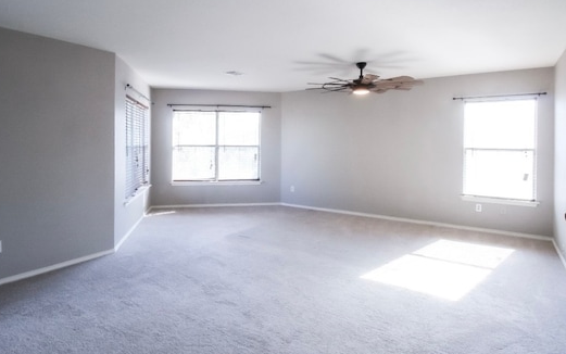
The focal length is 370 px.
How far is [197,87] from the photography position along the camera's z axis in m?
7.25

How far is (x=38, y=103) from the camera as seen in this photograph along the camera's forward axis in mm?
3609

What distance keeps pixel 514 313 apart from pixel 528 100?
150 inches

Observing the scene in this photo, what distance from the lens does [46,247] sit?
371 cm

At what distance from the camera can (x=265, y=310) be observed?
2.89 m

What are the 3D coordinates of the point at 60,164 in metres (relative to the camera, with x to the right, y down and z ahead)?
(-2.35, -0.13, 3.81)

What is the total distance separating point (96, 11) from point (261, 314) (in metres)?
2.82

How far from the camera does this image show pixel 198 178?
7744mm

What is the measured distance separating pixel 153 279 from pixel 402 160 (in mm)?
4720

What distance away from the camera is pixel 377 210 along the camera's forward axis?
274 inches

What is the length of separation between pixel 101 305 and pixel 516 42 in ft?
16.0

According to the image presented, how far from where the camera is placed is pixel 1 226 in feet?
11.0

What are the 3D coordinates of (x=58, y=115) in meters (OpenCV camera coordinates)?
(-2.35, -0.64, 3.79)

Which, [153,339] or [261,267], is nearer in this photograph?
[153,339]

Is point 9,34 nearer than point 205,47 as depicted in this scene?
Yes

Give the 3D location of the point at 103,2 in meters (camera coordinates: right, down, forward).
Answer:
(-1.42, -1.38, 2.92)

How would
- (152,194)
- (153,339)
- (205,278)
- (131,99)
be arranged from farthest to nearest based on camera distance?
(152,194) > (131,99) > (205,278) > (153,339)

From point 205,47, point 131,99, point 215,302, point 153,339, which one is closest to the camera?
point 153,339

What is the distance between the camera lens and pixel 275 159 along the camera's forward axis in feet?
26.5

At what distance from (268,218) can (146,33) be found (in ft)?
12.5

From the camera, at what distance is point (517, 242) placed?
522 centimetres

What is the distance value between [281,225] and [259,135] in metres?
2.55

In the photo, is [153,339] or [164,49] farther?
[164,49]
